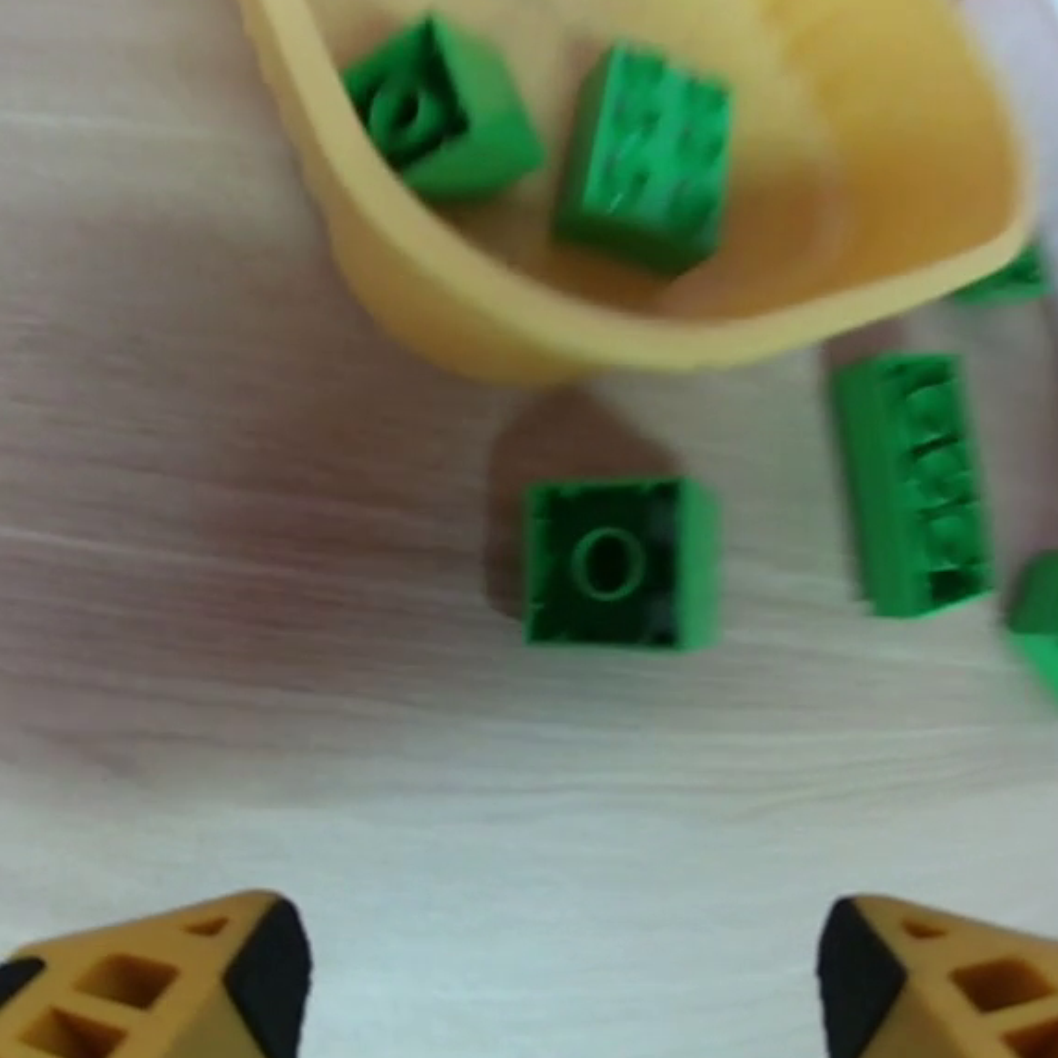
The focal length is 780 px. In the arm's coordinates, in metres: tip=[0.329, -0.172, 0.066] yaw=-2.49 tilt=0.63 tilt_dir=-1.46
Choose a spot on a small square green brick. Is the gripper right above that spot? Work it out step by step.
Small square green brick: pixel (435, 95)
Spot straight below the gripper: (453, 812)
Gap right in the picture ≈ -0.014 m
Gap up in the picture ≈ 0.137 m
Picture right, in the arm's axes = (cos(yaw), sin(yaw)) = (cos(-2.49), sin(-2.49)) = (-0.795, -0.606)
Picture up, in the arm's axes = (-sin(yaw), cos(yaw)) = (0.606, -0.795)
Move = gap right × picture right + gap up × picture up = -0.014 × (-0.795, -0.606) + 0.137 × (0.606, -0.795) = (0.094, -0.100) m
Goal = tip + move = (0.329, -0.172) + (0.094, -0.100) = (0.423, -0.272) m
Length of the move = √(0.094² + (-0.100)²) = 0.137 m
Lined up (within 0.02 m)? 0.137 ≥ 0.02, so no
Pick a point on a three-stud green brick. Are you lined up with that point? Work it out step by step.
Three-stud green brick: pixel (912, 474)
Spot straight below the gripper: (453, 812)
Gap right in the picture ≈ 0.107 m
Gap up in the picture ≈ 0.073 m
Picture right, in the arm's axes = (cos(yaw), sin(yaw)) = (cos(-2.49), sin(-2.49)) = (-0.795, -0.606)
Picture up, in the arm's axes = (-sin(yaw), cos(yaw)) = (0.606, -0.795)
Move = gap right × picture right + gap up × picture up = 0.107 × (-0.795, -0.606) + 0.073 × (0.606, -0.795) = (-0.041, -0.123) m
Goal = tip + move = (0.329, -0.172) + (-0.041, -0.123) = (0.288, -0.295) m
Length of the move = √((-0.041)² + (-0.123)²) = 0.130 m
Lined up (within 0.02 m)? 0.130 ≥ 0.02, so no
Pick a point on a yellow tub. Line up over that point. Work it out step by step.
Yellow tub: pixel (883, 184)
Spot straight below the gripper: (453, 812)
Gap right in the picture ≈ 0.103 m
Gap up in the picture ≈ 0.150 m
Picture right, in the arm's axes = (cos(yaw), sin(yaw)) = (cos(-2.49), sin(-2.49)) = (-0.795, -0.606)
Picture up, in the arm's axes = (-sin(yaw), cos(yaw)) = (0.606, -0.795)
Move = gap right × picture right + gap up × picture up = 0.103 × (-0.795, -0.606) + 0.150 × (0.606, -0.795) = (0.009, -0.182) m
Goal = tip + move = (0.329, -0.172) + (0.009, -0.182) = (0.338, -0.354) m
Length of the move = √(0.009² + (-0.182)²) = 0.182 m
Lined up to begin with (within 0.02 m)? 0.182 ≥ 0.02, so no
